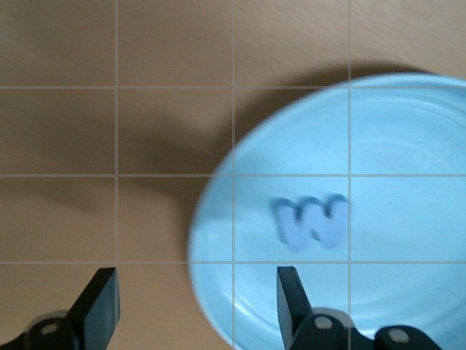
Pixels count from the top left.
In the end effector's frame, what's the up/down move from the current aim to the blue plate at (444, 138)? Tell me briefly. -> A correction of 2.2 inches up.
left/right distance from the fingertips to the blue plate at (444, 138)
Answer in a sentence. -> It comes to 4.9 inches right.
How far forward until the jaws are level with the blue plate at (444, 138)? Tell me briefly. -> Roughly 1.6 inches.
